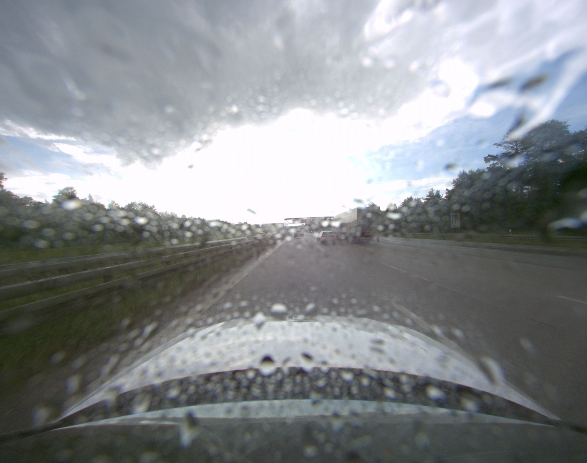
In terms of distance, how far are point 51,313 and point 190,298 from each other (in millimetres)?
2549

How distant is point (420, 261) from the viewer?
34.7 feet

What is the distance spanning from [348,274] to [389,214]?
57.8 ft

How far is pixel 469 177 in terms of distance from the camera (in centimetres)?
4429

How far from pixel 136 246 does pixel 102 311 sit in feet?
183

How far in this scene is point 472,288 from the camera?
18.8 feet

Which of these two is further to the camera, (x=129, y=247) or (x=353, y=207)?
(x=129, y=247)

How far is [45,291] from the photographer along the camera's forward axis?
327 cm

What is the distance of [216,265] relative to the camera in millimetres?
8753

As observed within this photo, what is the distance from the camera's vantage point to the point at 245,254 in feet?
44.3

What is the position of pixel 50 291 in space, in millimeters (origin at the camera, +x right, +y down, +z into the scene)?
(-3504, 850, 3315)

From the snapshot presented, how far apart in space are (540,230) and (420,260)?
1310 inches

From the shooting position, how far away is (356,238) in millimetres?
23605

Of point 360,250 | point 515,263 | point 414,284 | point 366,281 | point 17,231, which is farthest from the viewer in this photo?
point 17,231

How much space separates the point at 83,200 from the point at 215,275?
68.0 metres

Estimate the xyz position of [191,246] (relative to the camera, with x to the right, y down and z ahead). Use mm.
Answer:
(-5562, 788, 12486)

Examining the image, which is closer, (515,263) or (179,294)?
(179,294)

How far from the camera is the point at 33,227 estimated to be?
173 feet

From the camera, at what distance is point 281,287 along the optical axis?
20.6 ft

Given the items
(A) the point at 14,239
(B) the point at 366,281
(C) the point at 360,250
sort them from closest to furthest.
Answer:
(B) the point at 366,281 < (C) the point at 360,250 < (A) the point at 14,239

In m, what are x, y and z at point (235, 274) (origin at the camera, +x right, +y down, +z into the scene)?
(-2.04, 1.51, 8.07)

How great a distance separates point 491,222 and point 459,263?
132ft

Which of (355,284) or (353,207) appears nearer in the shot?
(355,284)
